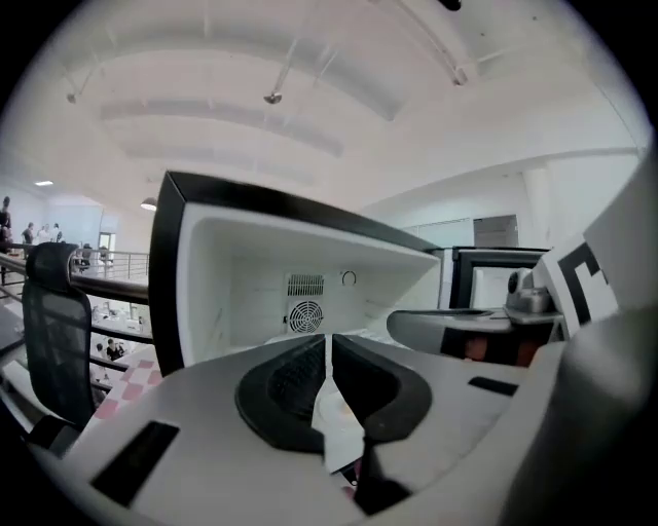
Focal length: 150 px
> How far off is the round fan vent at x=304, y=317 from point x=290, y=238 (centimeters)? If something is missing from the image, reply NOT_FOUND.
24.3
